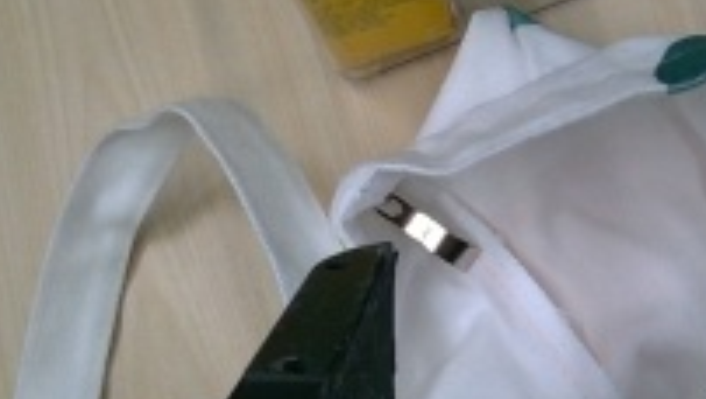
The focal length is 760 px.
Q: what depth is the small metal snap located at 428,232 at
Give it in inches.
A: Roughly 8.4 inches
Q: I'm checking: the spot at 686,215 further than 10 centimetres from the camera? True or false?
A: True
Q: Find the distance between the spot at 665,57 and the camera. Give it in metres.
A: Roughly 0.180 metres
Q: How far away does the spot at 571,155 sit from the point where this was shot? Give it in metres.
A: Roughly 0.216 metres
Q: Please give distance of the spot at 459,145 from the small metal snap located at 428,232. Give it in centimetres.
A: Roughly 3.4 centimetres
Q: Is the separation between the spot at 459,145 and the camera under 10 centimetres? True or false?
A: False
